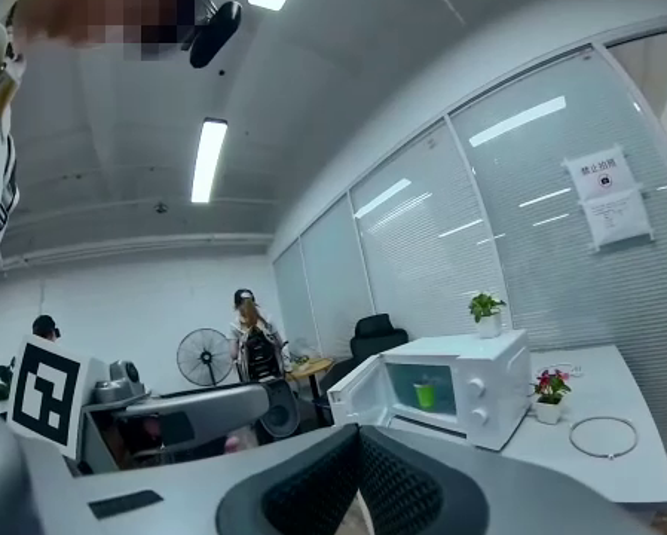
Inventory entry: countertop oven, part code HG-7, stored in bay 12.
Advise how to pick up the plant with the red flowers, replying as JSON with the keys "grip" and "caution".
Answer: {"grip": "hold it by the sides of the white pot", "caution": "keep it upright and avoid squeezing the leaves or flowers"}
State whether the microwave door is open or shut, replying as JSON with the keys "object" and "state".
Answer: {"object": "microwave door", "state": "open"}
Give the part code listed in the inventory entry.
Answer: The part code is HG-7.
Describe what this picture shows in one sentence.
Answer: A gripper's dark textured fingers point into a workspace with a white microwave, potted plants on and beside it, and people and a large fan in the background near a glass partition.
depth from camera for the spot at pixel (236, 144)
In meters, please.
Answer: Somewhere near 3.014 meters.
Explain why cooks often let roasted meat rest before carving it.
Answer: Resting helps the meat hold on to its juices when it is cut.
